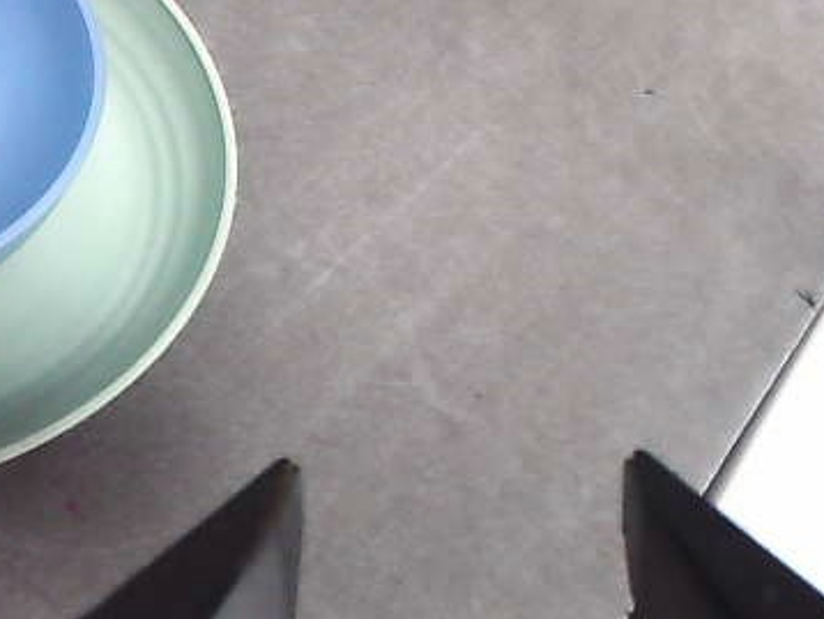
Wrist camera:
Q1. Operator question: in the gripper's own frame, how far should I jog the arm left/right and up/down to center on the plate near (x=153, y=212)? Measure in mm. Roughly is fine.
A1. 91 left; 28 down

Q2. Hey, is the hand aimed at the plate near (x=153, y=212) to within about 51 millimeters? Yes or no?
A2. no

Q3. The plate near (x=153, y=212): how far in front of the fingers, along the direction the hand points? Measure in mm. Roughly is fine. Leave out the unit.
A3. 180

